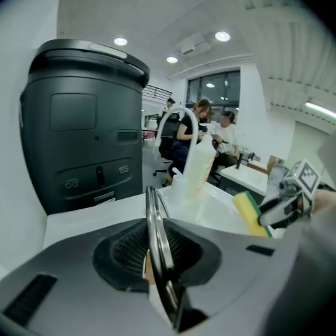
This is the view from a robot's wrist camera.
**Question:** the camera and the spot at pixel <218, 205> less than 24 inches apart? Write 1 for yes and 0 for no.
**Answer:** 1

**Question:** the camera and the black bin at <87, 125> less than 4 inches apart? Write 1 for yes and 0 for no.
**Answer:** 0

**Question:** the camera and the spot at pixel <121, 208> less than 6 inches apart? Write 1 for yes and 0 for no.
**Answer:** 0

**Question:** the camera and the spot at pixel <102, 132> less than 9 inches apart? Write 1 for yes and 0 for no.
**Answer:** 0

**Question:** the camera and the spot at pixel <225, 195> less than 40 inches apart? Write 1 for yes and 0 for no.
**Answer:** 1

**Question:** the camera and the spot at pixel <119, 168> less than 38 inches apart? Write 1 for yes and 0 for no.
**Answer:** 1

